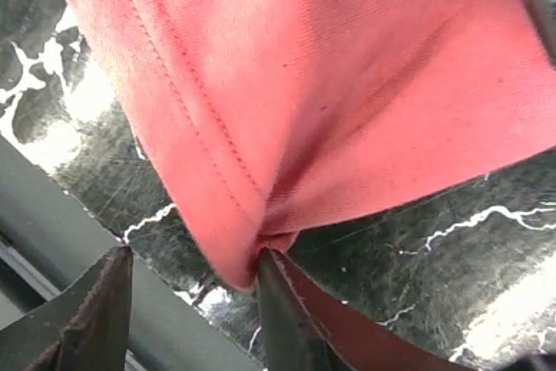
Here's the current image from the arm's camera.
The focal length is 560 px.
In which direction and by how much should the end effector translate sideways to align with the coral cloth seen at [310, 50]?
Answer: The lateral shift required before the jaws line up with the coral cloth seen at [310, 50] is 2.7cm right.
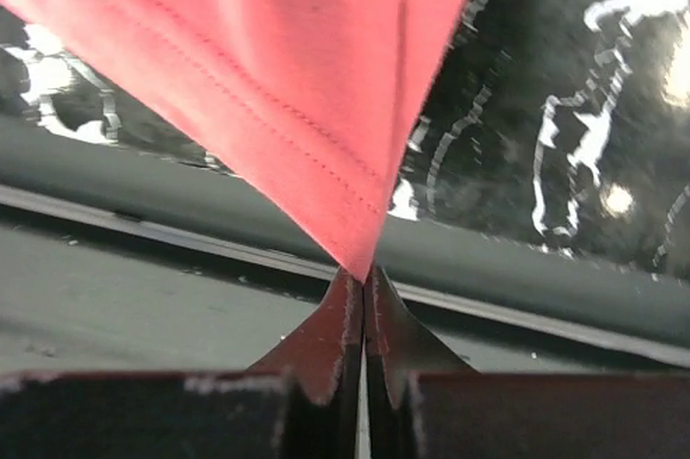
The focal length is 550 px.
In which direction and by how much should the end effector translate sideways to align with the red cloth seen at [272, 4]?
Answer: The lateral shift required before the jaws line up with the red cloth seen at [272, 4] is 2.1cm left.
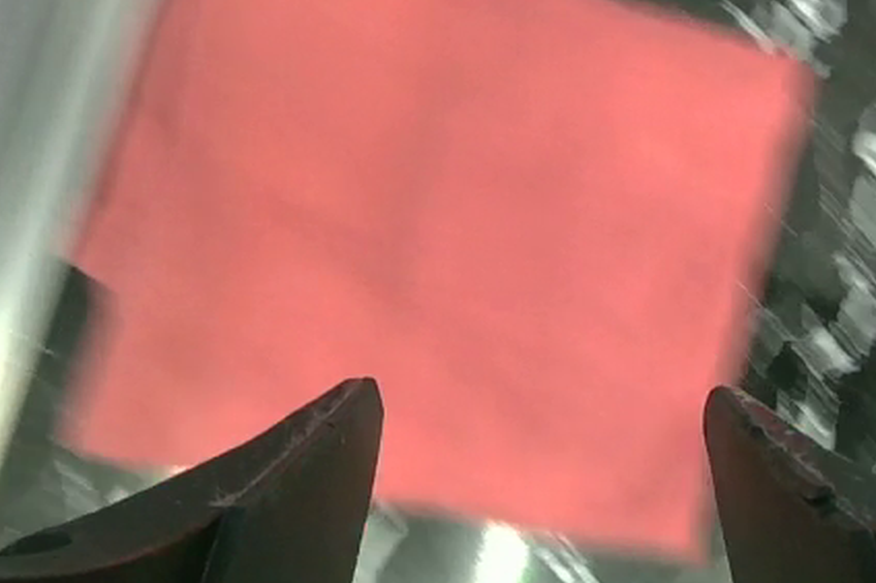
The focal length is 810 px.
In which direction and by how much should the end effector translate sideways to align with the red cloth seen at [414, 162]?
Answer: The lateral shift required before the jaws line up with the red cloth seen at [414, 162] is 5.7cm left.
